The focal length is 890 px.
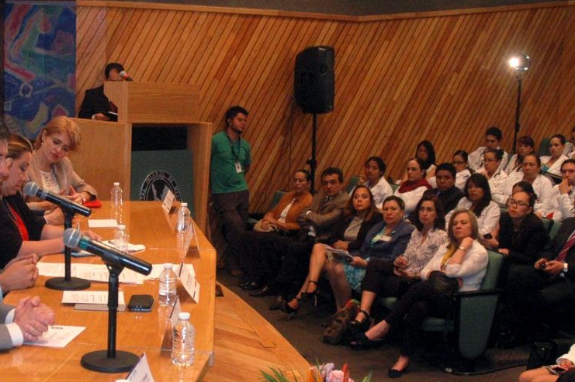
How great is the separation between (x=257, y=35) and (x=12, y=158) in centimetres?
562

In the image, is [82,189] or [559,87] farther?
[559,87]

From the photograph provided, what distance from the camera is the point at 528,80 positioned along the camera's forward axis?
10.7 m

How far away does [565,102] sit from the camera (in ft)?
36.3

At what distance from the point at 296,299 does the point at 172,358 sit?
4.40 meters

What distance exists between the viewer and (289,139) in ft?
30.6

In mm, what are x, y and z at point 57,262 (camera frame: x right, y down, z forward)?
(-948, 293, 3569)

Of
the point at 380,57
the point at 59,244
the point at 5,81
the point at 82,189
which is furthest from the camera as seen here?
the point at 380,57

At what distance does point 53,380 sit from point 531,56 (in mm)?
9372

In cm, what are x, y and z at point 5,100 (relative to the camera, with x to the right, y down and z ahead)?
(-265, -85, 821)

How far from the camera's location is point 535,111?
1084 centimetres

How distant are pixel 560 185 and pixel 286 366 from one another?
15.4 feet

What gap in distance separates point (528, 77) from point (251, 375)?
7.40m

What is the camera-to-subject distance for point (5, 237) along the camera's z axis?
12.3ft

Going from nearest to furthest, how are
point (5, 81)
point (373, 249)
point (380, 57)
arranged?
point (373, 249) < point (5, 81) < point (380, 57)

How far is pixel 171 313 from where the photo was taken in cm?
277

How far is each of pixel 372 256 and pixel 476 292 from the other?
1.14 metres

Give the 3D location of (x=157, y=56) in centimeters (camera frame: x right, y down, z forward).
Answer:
(-126, -130, 859)

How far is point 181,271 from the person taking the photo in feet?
10.6

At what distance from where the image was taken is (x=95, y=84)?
8305 millimetres

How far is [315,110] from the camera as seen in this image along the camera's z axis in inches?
351

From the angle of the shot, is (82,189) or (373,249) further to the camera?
(373,249)
